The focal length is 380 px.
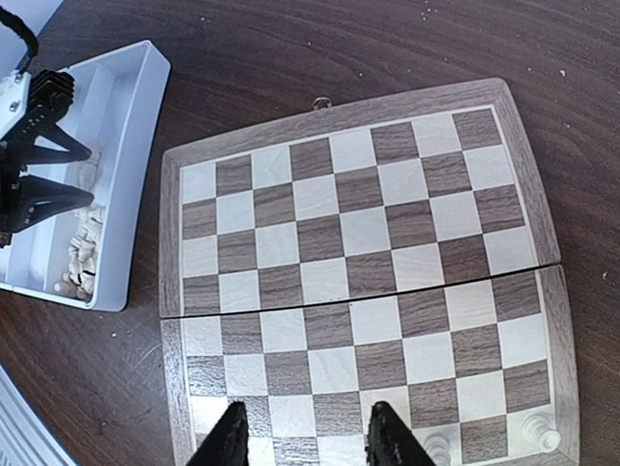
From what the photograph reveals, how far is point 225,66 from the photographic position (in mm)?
347

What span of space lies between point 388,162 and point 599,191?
0.563ft

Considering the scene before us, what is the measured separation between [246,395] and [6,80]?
0.28 metres

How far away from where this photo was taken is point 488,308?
8.58 inches

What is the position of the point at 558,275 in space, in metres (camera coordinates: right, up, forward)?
(0.161, -0.029, 0.209)

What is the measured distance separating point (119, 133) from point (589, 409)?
49.1 centimetres

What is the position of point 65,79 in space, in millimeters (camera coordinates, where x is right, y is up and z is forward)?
(-160, 99, 200)

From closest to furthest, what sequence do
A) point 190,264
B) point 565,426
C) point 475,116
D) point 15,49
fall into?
point 565,426
point 475,116
point 190,264
point 15,49

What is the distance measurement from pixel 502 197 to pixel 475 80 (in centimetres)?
11.4

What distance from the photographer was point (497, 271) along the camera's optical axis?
22.1 cm

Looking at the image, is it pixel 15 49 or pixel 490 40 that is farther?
pixel 15 49

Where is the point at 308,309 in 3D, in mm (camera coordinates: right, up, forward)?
(-1, -50, 247)

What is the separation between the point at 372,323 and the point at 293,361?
57 mm

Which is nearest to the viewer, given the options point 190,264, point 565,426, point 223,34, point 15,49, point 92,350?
point 565,426

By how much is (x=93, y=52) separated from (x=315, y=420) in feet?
1.68

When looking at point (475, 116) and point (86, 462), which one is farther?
point (86, 462)

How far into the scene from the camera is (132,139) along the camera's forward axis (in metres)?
0.32

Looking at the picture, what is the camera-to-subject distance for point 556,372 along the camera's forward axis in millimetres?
196

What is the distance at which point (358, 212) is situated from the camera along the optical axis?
25.4 cm

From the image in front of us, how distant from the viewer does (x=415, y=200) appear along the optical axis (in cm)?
24.6

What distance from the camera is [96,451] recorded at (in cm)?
28.8

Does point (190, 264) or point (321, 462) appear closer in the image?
point (321, 462)

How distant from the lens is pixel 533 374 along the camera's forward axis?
0.658 ft
